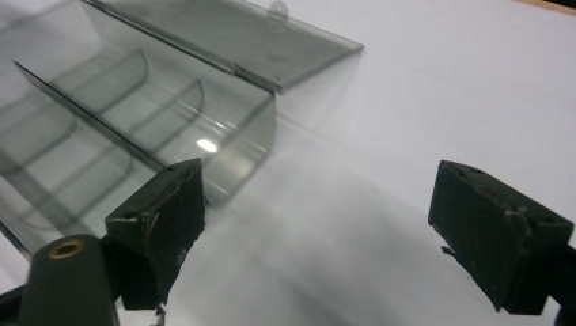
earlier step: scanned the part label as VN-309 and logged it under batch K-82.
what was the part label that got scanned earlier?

VN-309

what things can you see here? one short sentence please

there's a clear divided box with its lid open, a white surface, and two black gripper fingers.

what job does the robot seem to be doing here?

maybe handling or filling a divided box

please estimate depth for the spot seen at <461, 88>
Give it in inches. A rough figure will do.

In this image, the depth of the spot seen at <461, 88> is roughly 9 inches.

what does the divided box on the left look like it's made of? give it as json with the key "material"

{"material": "clear plastic"}

